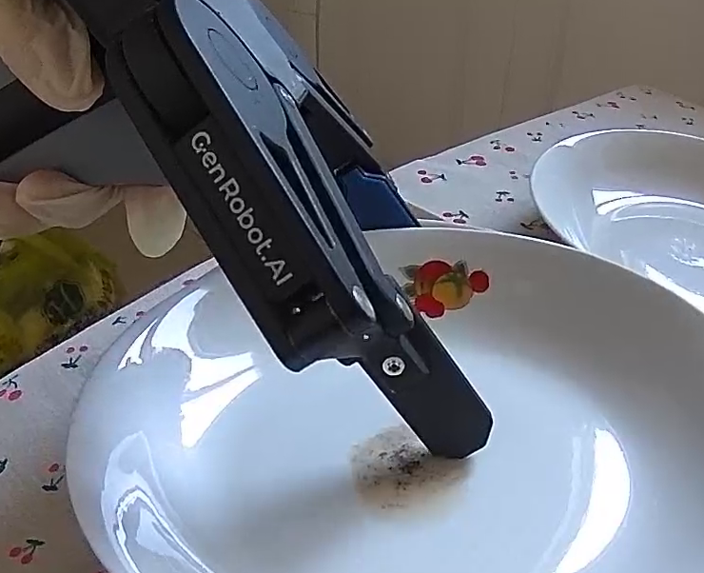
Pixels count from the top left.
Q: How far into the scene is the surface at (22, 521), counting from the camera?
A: approximately 209 mm
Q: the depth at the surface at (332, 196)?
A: approximately 166 mm
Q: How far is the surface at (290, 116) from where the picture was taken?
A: approximately 176 mm
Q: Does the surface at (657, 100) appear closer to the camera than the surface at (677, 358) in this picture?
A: nope
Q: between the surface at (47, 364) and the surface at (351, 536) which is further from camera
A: the surface at (47, 364)
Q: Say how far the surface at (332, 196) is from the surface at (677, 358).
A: approximately 95 mm
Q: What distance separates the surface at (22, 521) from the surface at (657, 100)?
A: approximately 495 mm
